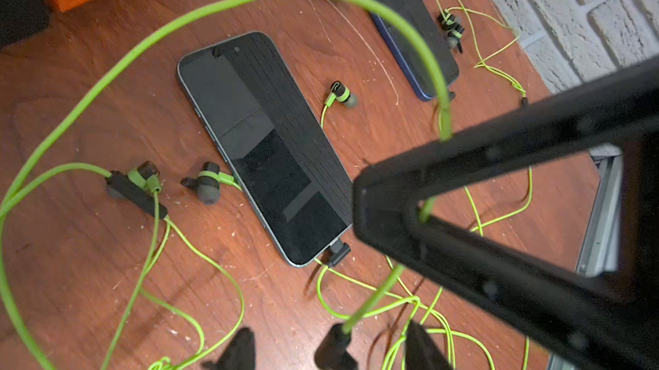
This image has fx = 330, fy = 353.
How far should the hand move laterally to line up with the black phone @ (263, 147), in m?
Something like 0.046m left.
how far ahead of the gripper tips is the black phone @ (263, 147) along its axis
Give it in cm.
That'd be 13.1cm.
